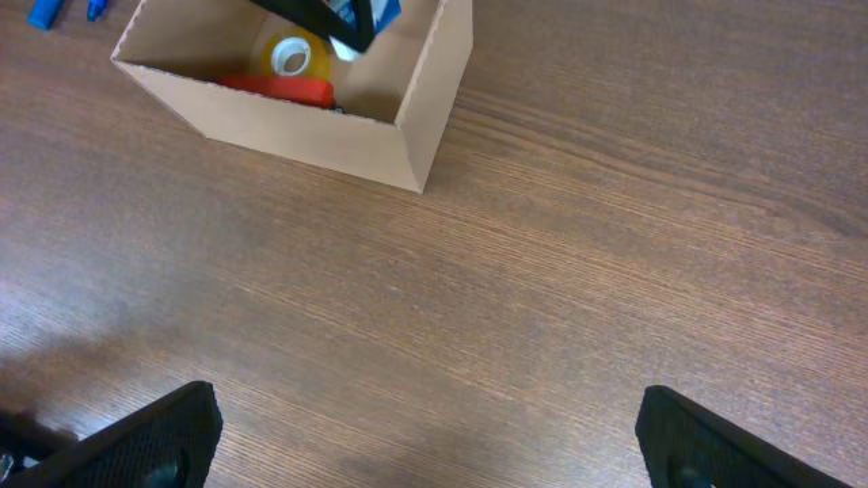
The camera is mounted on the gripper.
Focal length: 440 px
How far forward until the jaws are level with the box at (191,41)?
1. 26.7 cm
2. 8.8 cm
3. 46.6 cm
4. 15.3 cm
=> 1
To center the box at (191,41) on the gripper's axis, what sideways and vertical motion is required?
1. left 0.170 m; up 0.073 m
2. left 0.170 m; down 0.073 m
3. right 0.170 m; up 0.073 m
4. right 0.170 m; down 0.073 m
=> 1
